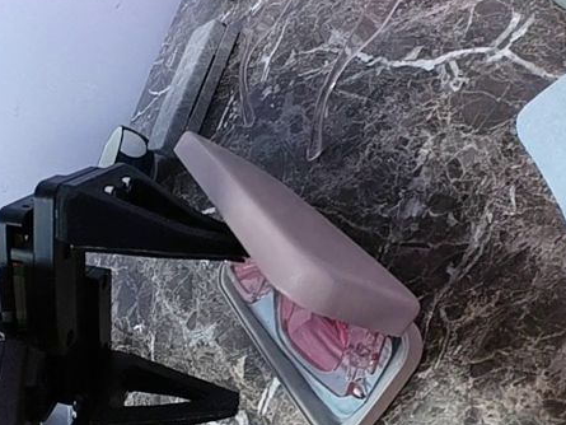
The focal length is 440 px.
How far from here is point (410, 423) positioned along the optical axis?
165mm

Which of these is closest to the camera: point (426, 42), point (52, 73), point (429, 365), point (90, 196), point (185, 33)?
point (90, 196)

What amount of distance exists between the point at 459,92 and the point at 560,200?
0.081 m

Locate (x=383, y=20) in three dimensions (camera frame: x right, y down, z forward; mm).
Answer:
(68, -128, 269)

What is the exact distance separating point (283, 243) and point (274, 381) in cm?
13.8

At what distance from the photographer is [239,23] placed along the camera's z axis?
1.569 ft

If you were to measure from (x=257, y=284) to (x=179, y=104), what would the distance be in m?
0.246

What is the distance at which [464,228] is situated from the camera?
17.8cm

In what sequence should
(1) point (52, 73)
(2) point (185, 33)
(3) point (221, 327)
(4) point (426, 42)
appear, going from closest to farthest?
1. (4) point (426, 42)
2. (3) point (221, 327)
3. (2) point (185, 33)
4. (1) point (52, 73)

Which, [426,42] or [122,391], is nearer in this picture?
[122,391]

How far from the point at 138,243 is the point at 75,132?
71.2 centimetres

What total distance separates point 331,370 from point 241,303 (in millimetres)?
93

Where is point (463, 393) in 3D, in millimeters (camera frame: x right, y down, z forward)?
(72, 70, 152)

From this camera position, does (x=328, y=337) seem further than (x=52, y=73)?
No

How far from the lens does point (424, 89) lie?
0.729 ft

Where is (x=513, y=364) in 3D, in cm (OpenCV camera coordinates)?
(8.7, 5.5, 14.0)

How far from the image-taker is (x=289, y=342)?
0.234 m

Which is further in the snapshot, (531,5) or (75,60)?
(75,60)

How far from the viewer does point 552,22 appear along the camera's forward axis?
16.6cm

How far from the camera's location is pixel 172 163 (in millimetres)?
493

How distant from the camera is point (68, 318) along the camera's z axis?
157mm

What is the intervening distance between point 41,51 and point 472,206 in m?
0.815

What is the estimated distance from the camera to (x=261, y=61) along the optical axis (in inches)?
15.48
